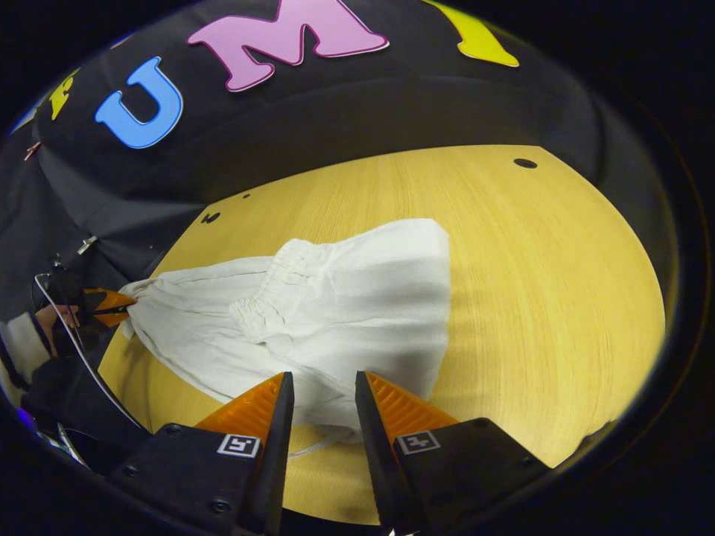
As the crow flies, the surface at x=218, y=429 to the surface at x=220, y=299 is 11.5 inches.
distance from the surface at x=500, y=387 to the surface at x=261, y=395 is roughly 7.9 inches
From the lens, the surface at x=469, y=235 is about 12.3 inches away.
The surface at x=500, y=387 lies at roughly 6.5 inches from the camera.
The surface at x=261, y=395 sits 4.2 inches from the camera.
Measured point to point, the surface at x=469, y=235 and the surface at x=342, y=234 are 7.7 inches apart.
Of the pair the surface at x=220, y=299 and the surface at x=218, y=429, the one farther out is the surface at x=220, y=299.
Depth comparison of the surface at x=467, y=400 and the surface at x=342, y=234: the farther is the surface at x=342, y=234.
